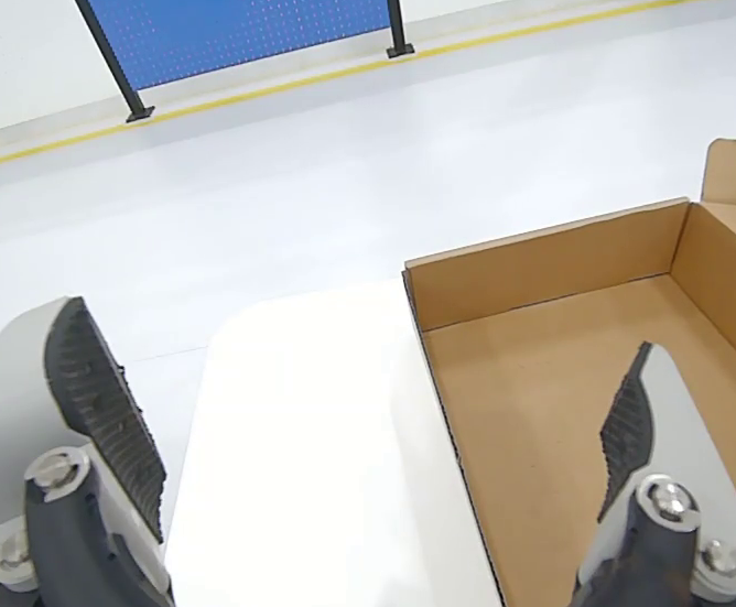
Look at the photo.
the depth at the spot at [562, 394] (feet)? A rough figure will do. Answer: 1 foot
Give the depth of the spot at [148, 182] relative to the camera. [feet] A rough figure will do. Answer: 8 feet
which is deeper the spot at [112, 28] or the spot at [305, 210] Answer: the spot at [112, 28]
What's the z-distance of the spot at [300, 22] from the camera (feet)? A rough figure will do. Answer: 9 feet
